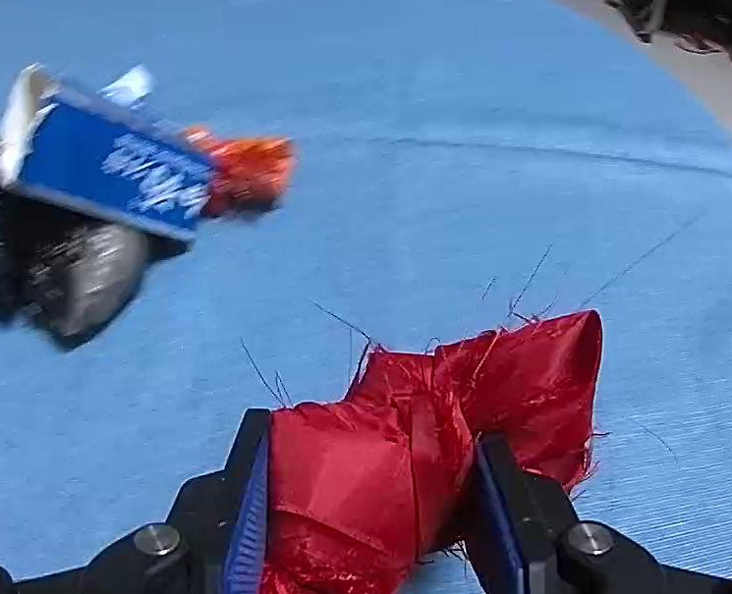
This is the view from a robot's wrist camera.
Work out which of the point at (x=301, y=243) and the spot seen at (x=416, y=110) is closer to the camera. point at (x=301, y=243)
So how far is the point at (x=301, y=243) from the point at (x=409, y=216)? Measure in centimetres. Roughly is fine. 5
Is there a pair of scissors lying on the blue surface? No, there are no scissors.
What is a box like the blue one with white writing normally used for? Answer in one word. Packaging
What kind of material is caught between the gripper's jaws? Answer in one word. Fabric
